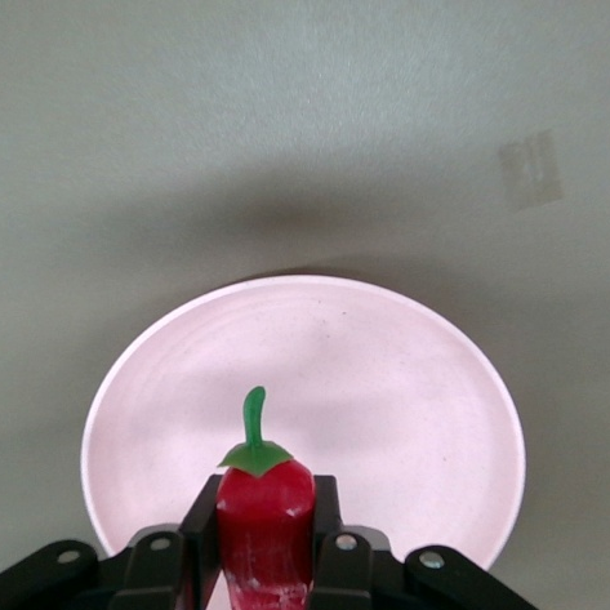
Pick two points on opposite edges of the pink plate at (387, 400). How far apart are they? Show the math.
Actual size ≈ 18.1 cm
Edges: (91, 410), (518, 425)
Size in the image = √((518 - 91)² + (425 - 410)²) = 427 px
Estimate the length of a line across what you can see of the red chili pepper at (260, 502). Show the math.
Actual size ≈ 2.7 cm
Edges: (217, 502), (314, 502)
Size in the image = 314 - 217 = 97 px
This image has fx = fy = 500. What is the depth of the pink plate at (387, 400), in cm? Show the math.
Depth = focal length · actual size / size in the image = 500 · 18.1 / 427 = 21.2 cm
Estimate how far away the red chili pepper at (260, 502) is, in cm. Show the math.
Depth = focal length · actual size / size in the image = 500 · 2.7 / 97 = 13.9 cm
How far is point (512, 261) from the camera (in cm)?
21.9
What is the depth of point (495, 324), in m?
0.229
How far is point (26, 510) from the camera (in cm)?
26.1
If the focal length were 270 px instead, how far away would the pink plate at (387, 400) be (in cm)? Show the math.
Depth = focal length · actual size / size in the image = 270 · 18.1 / 427 = 11.4 cm
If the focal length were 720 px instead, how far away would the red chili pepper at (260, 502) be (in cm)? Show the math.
Depth = focal length · actual size / size in the image = 720 · 2.7 / 97 = 20.0 cm
